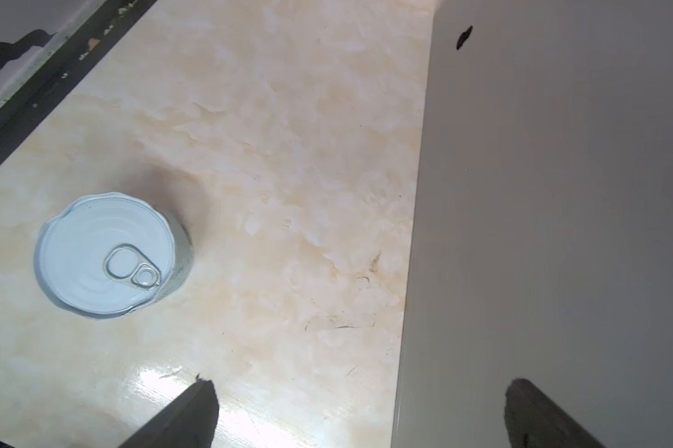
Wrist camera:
The approach depth from the fingertips to the white-lidded can is about 107 millimetres.
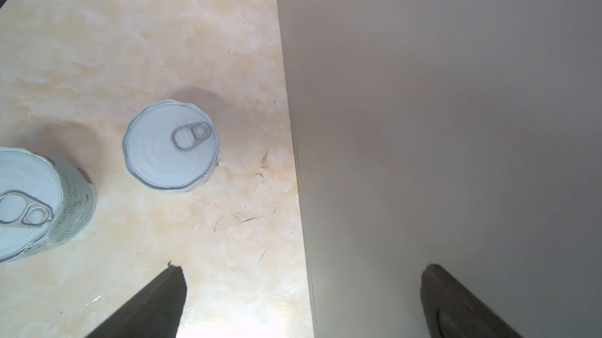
The approach depth from the fingertips to the white-lidded tin at (15, 200) is about 79 millimetres.
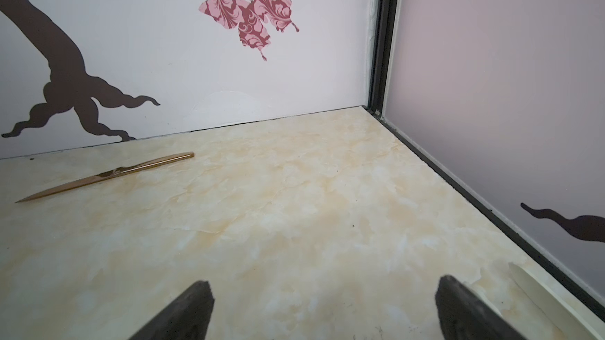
The approach depth from the fingertips to the small golden knife is about 258 millimetres.
